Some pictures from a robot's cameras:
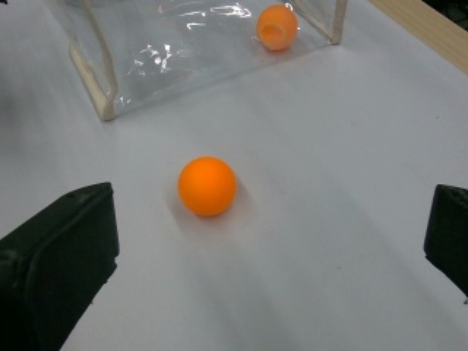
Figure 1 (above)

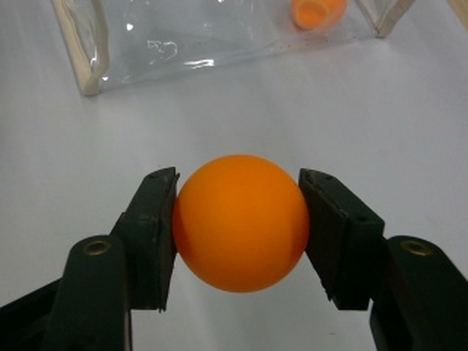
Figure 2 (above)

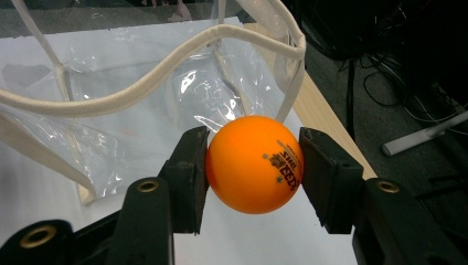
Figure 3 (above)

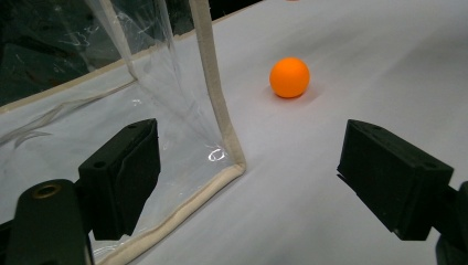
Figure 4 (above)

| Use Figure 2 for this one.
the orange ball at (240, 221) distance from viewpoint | 7 cm |
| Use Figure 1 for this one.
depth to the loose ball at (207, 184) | 20 cm |
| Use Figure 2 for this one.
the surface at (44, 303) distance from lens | 6 cm |
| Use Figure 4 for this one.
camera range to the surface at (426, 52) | 28 cm |
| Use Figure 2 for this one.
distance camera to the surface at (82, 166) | 19 cm |
